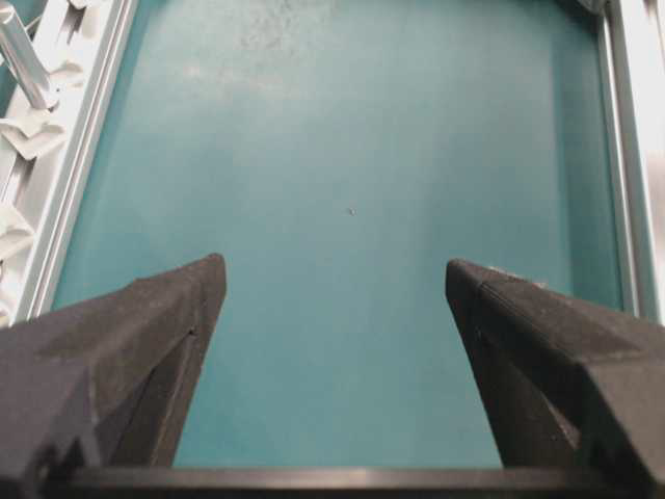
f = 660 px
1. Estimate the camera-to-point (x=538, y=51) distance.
347 mm
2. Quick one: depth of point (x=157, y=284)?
140 mm
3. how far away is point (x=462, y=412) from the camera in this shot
265 mm
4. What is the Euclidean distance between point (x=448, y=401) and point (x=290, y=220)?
104 mm
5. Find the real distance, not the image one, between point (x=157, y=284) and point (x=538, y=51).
278 mm
